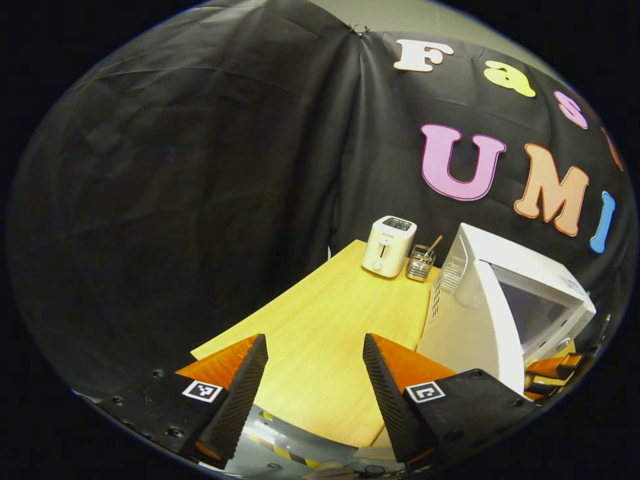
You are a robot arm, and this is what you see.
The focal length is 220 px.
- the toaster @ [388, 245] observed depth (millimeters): 563
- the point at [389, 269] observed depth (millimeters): 585
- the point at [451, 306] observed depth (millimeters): 291
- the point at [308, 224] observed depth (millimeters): 872
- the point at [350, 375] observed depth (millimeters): 287
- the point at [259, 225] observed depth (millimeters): 582
